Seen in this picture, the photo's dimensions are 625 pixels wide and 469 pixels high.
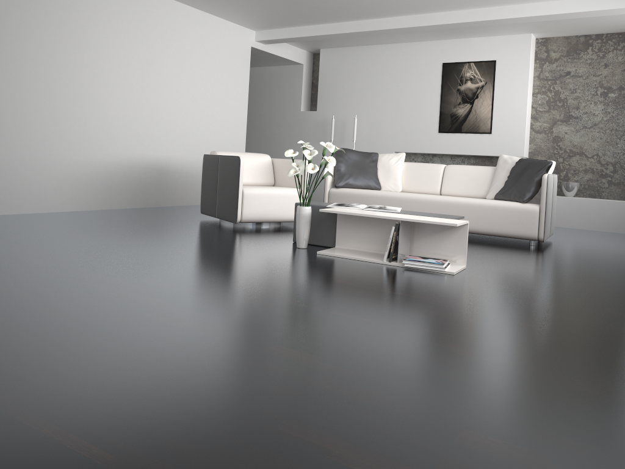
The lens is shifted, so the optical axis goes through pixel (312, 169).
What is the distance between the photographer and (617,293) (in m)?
3.04

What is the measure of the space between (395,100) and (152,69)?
360 cm

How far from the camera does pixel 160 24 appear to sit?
6338mm

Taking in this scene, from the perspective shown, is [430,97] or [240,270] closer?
[240,270]

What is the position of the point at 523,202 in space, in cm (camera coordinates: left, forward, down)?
(-191, 486, 29)

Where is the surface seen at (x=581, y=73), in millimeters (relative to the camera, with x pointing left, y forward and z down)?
(-3511, 7003, -1255)

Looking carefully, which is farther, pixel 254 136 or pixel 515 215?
pixel 254 136

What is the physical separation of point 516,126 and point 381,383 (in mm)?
6225

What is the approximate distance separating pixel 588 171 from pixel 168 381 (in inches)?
266

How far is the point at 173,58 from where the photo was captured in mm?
6535

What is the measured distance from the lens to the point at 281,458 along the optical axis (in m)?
1.16

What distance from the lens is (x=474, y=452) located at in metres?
1.23

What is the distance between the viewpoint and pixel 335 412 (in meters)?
1.39

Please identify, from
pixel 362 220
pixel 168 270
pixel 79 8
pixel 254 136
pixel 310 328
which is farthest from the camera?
pixel 254 136

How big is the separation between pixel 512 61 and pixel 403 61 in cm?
156

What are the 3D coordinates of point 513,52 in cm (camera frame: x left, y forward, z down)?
(-269, 719, -157)

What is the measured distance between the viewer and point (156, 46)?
6.30 meters

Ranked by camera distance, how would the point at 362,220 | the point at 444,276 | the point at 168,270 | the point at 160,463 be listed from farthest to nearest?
the point at 362,220 → the point at 444,276 → the point at 168,270 → the point at 160,463

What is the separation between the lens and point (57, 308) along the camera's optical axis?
2.15m

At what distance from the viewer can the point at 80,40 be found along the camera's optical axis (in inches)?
215

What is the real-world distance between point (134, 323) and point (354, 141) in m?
6.28

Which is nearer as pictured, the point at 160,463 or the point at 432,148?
the point at 160,463

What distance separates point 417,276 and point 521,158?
2707 mm
